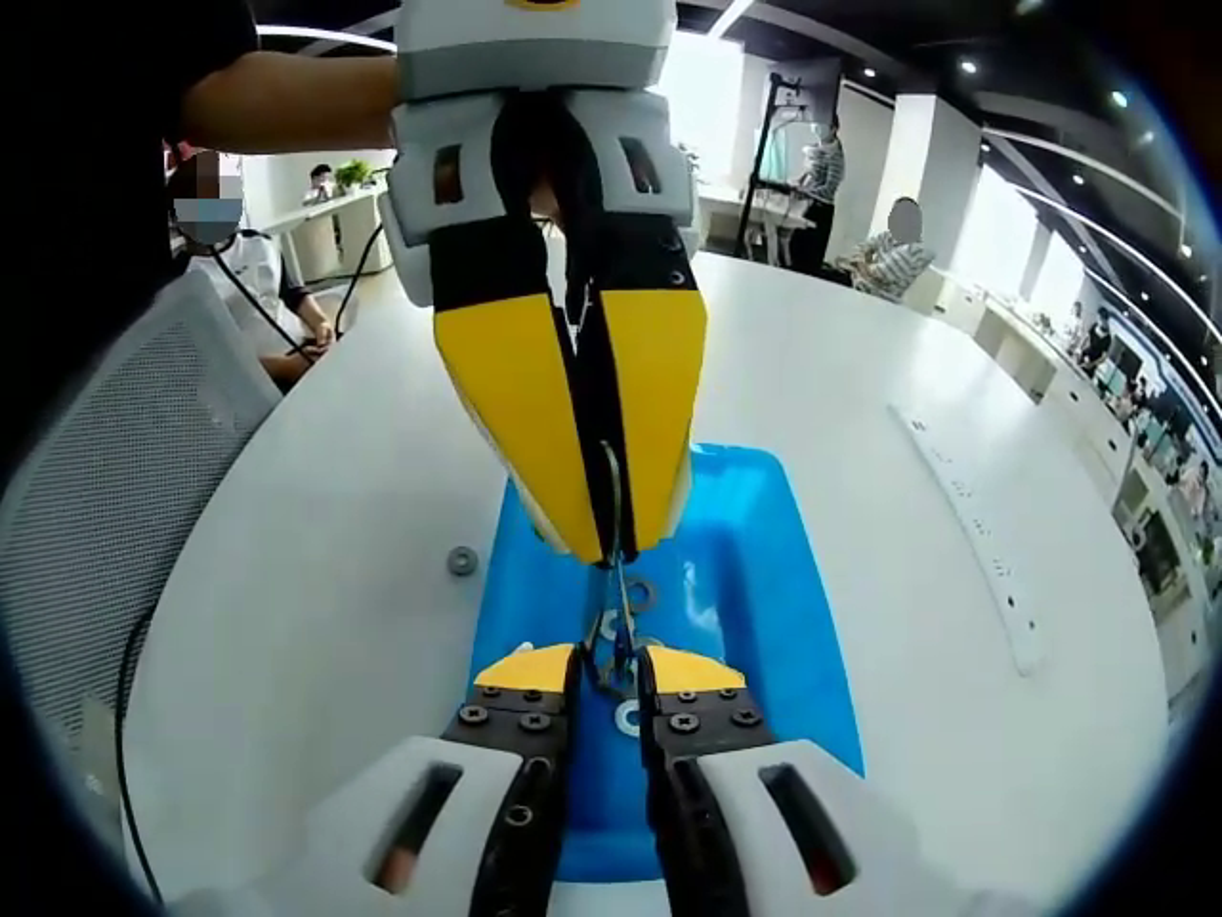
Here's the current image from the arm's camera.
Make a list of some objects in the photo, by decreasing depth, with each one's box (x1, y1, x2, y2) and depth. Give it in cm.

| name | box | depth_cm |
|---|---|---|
| green potted plant | [334, 159, 372, 193] | 217.7 |
| blue plastic tray | [472, 445, 865, 883] | 18.5 |
| metal washer | [447, 546, 479, 577] | 18.5 |
| metal washer | [615, 699, 640, 739] | 14.0 |

